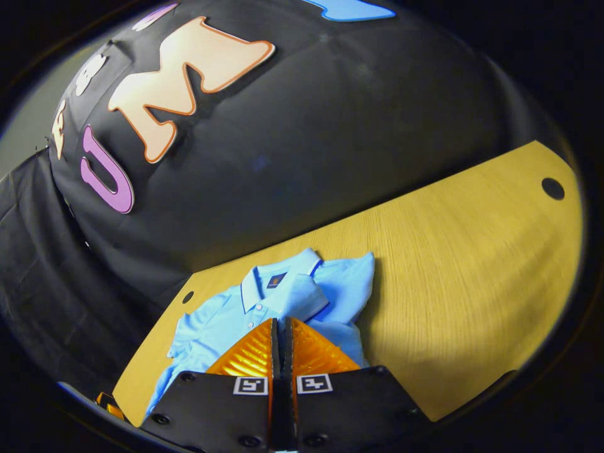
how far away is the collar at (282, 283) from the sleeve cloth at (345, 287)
Looks like 5.1 inches.
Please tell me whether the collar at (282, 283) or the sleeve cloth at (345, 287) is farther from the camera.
It would be the collar.
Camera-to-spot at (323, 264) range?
That's 12.2 inches.
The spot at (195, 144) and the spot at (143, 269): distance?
That's roughly 25.2 inches.
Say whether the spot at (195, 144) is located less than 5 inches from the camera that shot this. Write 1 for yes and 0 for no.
0
